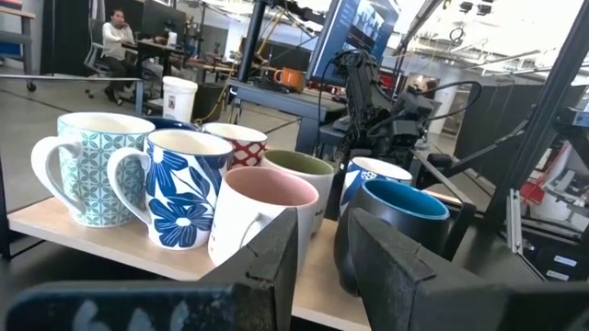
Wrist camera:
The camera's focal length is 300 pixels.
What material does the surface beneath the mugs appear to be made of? Light-coloured wood
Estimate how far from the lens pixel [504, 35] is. 3.710 m.
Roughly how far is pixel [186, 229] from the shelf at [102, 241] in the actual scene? 0.082 m.
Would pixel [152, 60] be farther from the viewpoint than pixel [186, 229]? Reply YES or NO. YES.
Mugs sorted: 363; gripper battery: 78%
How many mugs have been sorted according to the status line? A total of 363 mugs have been sorted.
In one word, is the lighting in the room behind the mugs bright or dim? Bright
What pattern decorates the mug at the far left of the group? A teal geometric pattern
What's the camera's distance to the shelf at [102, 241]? 0.284 m.
